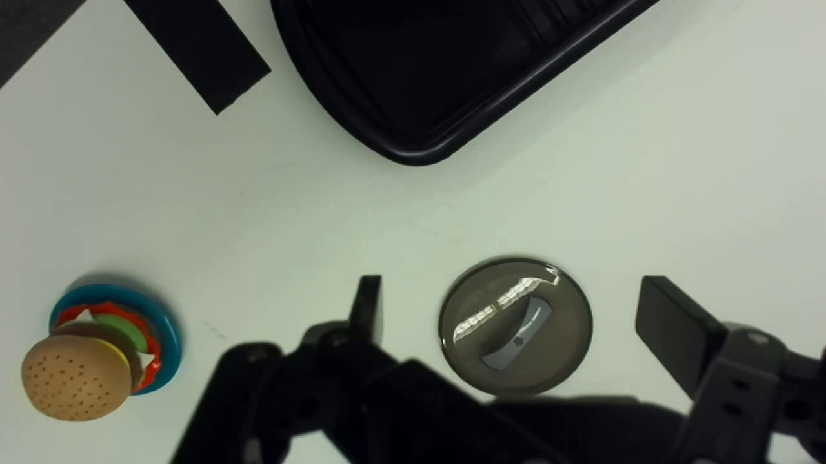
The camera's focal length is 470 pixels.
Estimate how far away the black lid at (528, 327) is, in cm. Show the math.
Actual size: about 11.4 cm
Edges: (439, 327), (592, 327)
Size in the image = 592 - 439 = 153 px
Depth = focal length * actual size / size in the image = 470 * 11.4 / 153 = 35.0 cm
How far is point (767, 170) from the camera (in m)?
0.320
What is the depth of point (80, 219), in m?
0.350
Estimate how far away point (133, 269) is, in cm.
35.9
